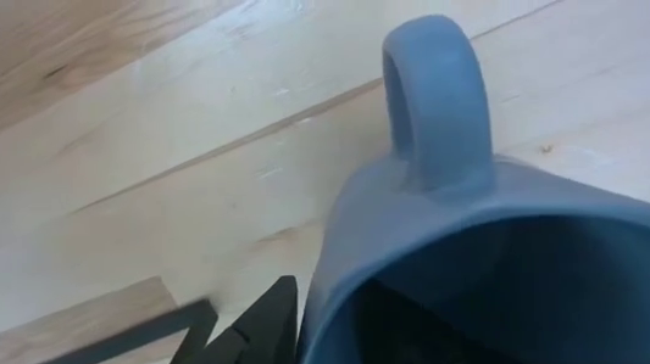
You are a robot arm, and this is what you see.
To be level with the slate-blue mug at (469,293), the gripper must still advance 1.3 inches.
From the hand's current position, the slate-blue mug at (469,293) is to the right.
